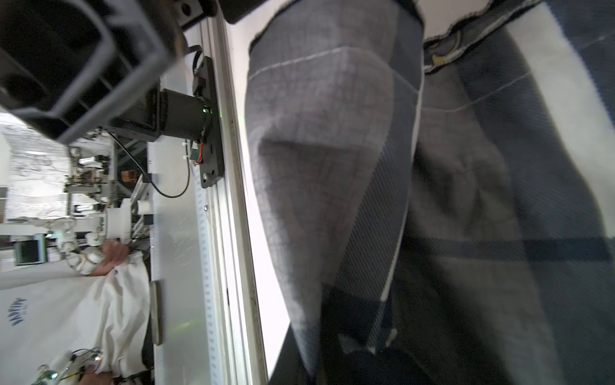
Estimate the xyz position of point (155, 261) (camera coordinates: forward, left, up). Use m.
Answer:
(0.622, 0.439, -0.189)

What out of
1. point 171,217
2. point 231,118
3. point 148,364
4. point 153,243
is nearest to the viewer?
point 231,118

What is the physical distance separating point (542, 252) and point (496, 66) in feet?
0.257

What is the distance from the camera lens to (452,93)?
113 mm

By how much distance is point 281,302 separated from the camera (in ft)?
0.737

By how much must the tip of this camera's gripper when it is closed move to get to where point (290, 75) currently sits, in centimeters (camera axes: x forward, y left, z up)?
(-2.7, 0.6, 8.5)

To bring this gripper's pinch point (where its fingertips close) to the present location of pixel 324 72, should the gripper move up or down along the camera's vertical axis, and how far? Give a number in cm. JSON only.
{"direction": "up", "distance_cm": 8.4}

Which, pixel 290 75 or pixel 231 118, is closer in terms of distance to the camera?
pixel 290 75

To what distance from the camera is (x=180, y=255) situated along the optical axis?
17.83 inches

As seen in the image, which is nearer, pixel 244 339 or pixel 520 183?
pixel 520 183

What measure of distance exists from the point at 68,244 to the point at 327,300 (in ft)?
3.700

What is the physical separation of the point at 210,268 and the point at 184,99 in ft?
0.768

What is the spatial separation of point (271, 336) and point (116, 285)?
879 millimetres

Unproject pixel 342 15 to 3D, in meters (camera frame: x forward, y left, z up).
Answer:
(0.064, -0.011, 0.049)

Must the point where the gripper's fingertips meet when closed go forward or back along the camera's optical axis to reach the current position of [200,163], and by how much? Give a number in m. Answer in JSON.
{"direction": "forward", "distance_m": 0.255}

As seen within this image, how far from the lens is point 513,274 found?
0.312 ft

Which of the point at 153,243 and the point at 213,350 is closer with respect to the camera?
the point at 213,350

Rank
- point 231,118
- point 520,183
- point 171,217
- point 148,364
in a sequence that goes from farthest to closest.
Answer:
point 148,364, point 171,217, point 231,118, point 520,183

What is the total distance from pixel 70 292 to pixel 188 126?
88.6 cm

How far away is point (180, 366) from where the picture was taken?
0.440m

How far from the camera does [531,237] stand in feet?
0.294

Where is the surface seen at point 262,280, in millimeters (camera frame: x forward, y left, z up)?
(250, 52, -96)

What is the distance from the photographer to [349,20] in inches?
2.55

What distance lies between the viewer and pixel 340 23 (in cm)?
6.5

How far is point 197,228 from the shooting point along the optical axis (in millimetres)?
384

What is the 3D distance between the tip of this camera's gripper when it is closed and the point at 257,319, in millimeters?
198

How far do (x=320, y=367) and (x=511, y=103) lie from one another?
4.88 inches
